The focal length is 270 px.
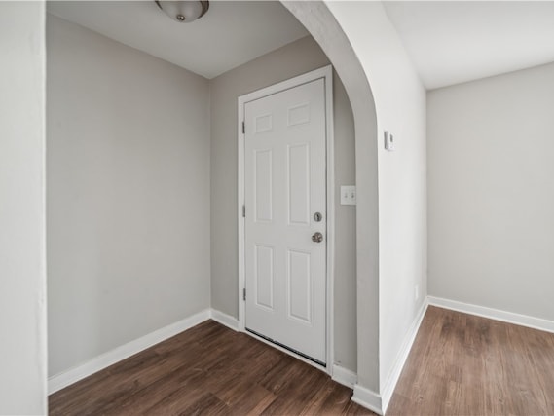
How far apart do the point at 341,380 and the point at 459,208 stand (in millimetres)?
2112

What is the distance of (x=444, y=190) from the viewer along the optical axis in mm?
2813

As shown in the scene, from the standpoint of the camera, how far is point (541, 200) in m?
2.34

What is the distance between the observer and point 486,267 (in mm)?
2622

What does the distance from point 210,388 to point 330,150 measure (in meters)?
1.72

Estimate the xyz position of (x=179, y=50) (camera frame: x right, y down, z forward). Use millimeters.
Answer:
(-776, -1259, 2127)

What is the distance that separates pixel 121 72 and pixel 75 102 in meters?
0.43

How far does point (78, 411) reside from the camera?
154cm

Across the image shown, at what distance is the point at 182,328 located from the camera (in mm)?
2405

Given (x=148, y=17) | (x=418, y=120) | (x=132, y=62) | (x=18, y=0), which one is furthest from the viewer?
(x=418, y=120)

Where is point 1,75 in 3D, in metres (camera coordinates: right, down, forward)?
(-0.35, -0.17, 0.34)

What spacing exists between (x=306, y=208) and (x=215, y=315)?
1.49 m

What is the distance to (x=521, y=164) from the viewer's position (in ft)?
7.95

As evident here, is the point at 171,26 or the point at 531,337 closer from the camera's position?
the point at 171,26

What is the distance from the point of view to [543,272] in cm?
236

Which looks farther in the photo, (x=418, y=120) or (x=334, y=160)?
(x=418, y=120)

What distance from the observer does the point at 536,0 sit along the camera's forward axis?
1521 millimetres

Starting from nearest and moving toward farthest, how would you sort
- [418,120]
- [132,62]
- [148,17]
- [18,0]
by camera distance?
[18,0], [148,17], [132,62], [418,120]

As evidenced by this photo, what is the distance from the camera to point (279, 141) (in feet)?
6.82

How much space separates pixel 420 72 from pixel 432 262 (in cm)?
196

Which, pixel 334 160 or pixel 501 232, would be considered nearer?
pixel 334 160

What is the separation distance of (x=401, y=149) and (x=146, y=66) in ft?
6.89

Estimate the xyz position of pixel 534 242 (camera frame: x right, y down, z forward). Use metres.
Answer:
(2.34, 0.31, 2.39)
